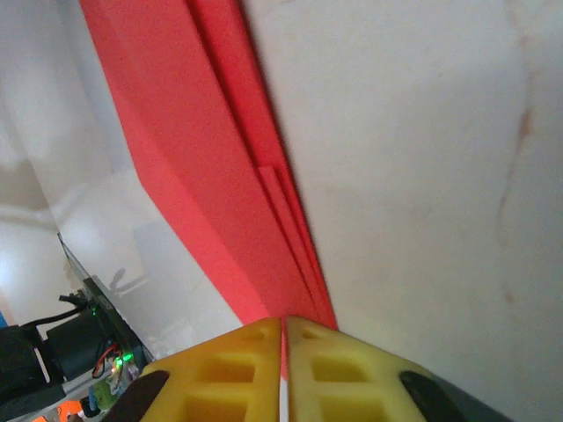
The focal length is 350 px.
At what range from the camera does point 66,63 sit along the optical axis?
0.180 metres

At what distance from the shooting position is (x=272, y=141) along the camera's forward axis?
70 millimetres

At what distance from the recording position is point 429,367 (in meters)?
0.063

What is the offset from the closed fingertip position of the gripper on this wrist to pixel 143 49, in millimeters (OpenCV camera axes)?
(-40, -79, 3)

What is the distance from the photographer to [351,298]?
72mm

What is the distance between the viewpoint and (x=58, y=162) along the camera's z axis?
32.2 cm

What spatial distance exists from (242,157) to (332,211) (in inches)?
0.96

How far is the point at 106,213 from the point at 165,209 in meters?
0.129

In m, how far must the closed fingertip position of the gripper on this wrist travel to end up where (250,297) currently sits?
0.016

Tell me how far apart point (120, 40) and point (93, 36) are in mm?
33

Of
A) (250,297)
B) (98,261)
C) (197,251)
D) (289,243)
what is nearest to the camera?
(289,243)

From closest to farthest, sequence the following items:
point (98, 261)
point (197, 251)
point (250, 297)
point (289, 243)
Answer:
point (289, 243) → point (250, 297) → point (197, 251) → point (98, 261)

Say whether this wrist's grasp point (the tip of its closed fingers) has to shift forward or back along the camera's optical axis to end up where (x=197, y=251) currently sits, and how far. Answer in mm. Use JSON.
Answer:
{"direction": "forward", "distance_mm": 30}

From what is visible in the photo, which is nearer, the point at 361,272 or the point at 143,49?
the point at 361,272

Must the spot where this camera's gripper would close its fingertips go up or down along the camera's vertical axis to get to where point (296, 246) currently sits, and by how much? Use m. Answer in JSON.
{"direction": "up", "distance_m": 0.026}

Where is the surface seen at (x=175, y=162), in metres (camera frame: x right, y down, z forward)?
(-0.033, -0.015, 0.109)

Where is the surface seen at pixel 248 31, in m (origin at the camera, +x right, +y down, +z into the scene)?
(-0.006, -0.035, 0.067)

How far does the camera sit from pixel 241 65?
67 millimetres

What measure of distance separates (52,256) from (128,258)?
0.517m

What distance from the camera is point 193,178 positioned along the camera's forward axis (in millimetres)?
103

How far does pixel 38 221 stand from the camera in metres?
0.609

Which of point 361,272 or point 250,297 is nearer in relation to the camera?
point 361,272

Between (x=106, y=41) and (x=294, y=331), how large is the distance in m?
0.116

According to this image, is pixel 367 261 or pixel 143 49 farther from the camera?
pixel 143 49

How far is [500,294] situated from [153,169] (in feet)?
0.379

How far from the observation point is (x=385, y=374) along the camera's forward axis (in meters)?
0.063

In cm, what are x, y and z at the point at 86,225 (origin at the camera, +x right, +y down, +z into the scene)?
(-18.4, 1.4, 32.8)
